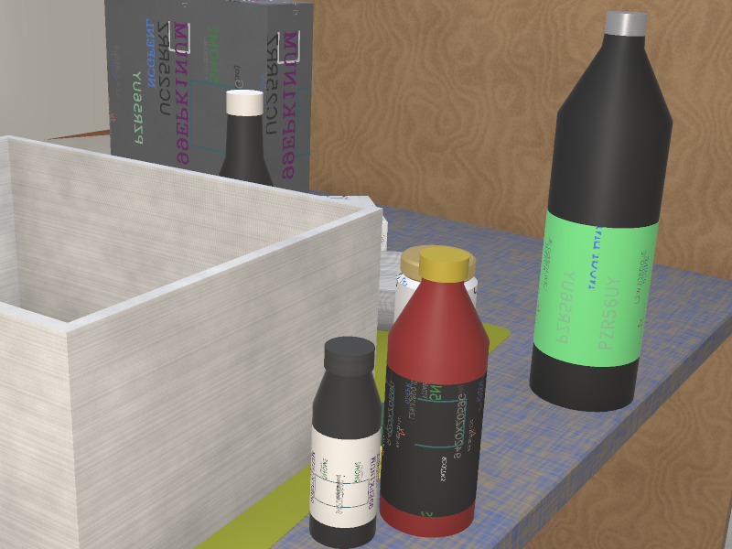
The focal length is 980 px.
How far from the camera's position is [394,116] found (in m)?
1.351

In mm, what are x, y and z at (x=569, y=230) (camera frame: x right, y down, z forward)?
(158, -34, 763)

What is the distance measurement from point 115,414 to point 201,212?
0.309 metres

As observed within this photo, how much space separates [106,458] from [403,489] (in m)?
0.192

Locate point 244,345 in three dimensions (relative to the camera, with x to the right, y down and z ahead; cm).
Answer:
(-7.4, 4.3, 60.1)

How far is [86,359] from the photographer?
486 millimetres

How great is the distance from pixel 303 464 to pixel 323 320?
0.104 m

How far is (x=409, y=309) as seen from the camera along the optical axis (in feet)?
1.956

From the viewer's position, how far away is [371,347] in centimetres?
58.3

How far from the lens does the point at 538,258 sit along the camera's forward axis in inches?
46.77

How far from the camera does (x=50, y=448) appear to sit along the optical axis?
501 mm

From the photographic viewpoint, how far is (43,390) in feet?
1.613

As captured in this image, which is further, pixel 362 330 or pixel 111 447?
pixel 362 330

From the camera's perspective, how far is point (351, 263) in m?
0.693

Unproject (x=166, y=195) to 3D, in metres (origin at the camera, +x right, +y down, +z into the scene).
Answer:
(-0.164, -0.065, 0.812)

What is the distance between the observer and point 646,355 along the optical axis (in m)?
0.915

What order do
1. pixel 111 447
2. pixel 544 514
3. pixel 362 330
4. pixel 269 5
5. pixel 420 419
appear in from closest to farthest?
pixel 111 447
pixel 420 419
pixel 544 514
pixel 362 330
pixel 269 5

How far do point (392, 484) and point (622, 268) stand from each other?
26.7 centimetres

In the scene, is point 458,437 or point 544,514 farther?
point 544,514

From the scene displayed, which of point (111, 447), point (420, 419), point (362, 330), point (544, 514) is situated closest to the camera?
point (111, 447)

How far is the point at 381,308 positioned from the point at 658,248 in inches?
17.33

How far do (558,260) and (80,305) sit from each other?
1.427 feet
